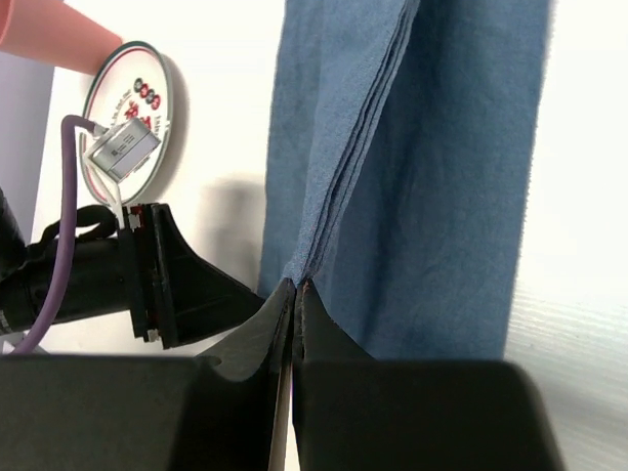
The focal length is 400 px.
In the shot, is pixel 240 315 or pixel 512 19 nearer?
pixel 512 19

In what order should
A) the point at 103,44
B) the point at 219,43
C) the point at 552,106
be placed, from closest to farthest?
the point at 552,106 → the point at 219,43 → the point at 103,44

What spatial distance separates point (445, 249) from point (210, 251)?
238 mm

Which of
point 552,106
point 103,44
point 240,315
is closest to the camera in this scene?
point 552,106

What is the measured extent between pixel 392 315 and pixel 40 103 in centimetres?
73.0

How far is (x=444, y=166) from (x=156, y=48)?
0.398 m

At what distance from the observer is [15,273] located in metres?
0.251

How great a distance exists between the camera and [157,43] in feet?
1.609

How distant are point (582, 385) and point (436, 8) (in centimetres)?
25.6

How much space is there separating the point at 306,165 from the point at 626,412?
26.6 cm

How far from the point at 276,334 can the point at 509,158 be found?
0.713 feet

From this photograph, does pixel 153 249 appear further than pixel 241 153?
No

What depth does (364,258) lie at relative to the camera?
11.68 inches

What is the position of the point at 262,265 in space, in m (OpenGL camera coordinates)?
(-0.046, -0.027, -0.363)

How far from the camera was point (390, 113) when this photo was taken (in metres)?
0.290

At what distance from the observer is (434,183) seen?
0.277 m

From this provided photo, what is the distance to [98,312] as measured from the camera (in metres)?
0.282

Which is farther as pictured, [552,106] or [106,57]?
[106,57]

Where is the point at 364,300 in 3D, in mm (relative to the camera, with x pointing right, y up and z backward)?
(37, -48, -296)

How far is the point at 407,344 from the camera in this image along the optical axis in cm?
27.9

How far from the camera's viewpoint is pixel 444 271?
0.882ft

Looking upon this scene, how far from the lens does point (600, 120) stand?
0.225m

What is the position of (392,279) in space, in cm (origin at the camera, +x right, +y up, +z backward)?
(5.7, -3.2, -28.9)
